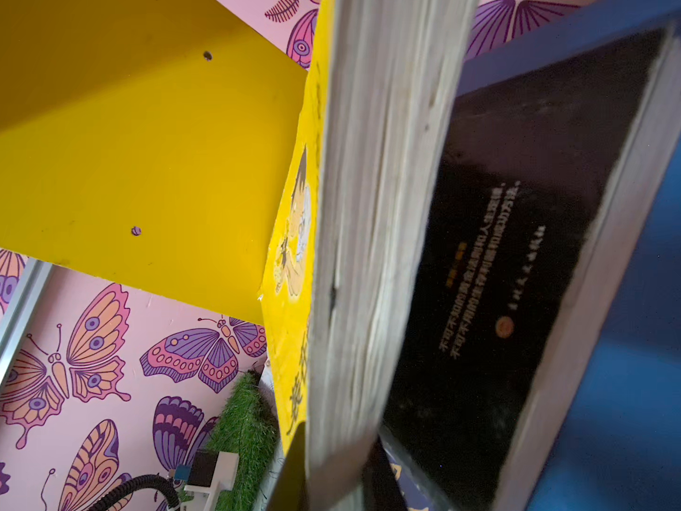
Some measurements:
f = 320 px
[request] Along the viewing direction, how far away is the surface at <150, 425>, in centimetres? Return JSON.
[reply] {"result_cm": 58.0}
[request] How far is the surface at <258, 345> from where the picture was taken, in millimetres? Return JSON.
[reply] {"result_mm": 672}
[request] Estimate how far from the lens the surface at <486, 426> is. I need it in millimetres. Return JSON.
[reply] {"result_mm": 102}
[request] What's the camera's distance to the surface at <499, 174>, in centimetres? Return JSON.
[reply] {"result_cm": 12.8}
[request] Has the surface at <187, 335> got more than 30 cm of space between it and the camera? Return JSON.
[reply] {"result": true}
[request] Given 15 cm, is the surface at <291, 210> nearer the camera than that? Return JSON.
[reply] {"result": false}
